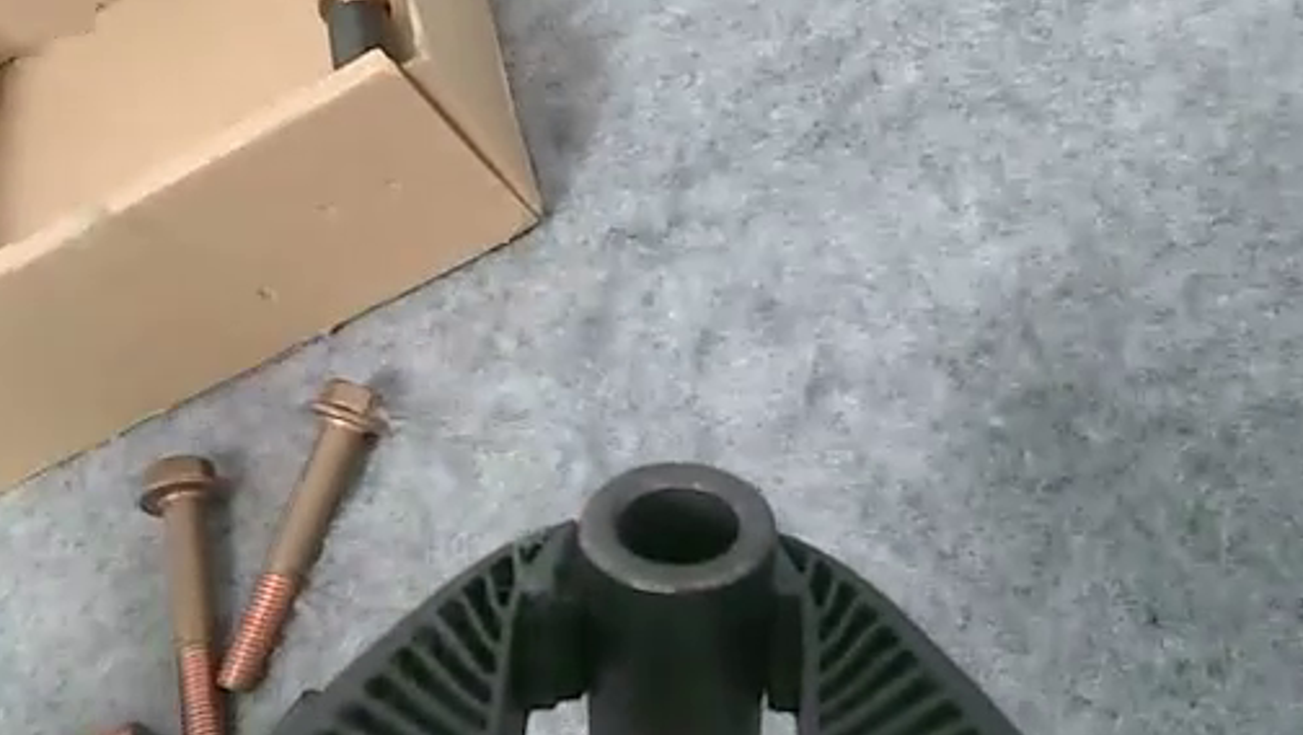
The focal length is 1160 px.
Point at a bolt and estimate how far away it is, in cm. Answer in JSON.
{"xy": [345, 407], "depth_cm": 28.1}
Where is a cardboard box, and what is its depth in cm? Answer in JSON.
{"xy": [143, 187], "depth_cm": 25.3}
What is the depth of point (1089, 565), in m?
0.222
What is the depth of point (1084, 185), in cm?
25.7
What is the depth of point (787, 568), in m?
0.122
